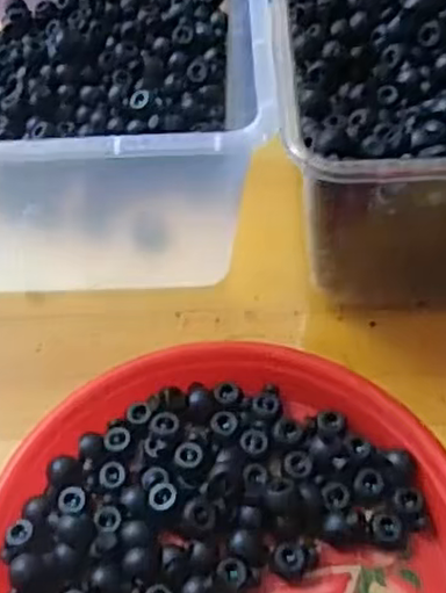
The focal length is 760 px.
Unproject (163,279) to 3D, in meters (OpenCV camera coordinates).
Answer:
(-0.039, -0.011, 0.477)

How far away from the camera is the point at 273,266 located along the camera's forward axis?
1.581ft

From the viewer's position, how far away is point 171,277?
0.476 m

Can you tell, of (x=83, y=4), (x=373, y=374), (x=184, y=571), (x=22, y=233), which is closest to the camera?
(x=184, y=571)

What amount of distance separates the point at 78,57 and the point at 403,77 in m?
0.231

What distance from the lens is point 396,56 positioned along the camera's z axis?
18.87 inches

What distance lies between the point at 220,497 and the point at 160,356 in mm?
84

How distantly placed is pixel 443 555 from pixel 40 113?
383mm

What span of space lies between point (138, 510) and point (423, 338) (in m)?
0.189

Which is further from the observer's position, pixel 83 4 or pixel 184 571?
pixel 83 4

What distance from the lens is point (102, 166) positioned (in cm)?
51.2

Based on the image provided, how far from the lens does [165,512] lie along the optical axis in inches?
14.36

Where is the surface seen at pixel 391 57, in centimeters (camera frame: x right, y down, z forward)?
(10.4, -14.9, 48.1)

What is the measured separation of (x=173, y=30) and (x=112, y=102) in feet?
0.249

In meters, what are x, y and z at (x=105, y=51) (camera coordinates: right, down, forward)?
(-0.086, -0.178, 0.548)

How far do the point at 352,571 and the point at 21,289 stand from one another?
25.4 centimetres

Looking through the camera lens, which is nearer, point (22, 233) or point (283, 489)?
point (283, 489)

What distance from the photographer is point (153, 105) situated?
1.692 ft

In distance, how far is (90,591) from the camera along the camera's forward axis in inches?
14.19

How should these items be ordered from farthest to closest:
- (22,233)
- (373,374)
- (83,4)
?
(83,4), (22,233), (373,374)

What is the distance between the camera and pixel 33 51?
0.550 meters

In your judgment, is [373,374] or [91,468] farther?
[373,374]

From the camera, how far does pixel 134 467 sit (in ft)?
1.290
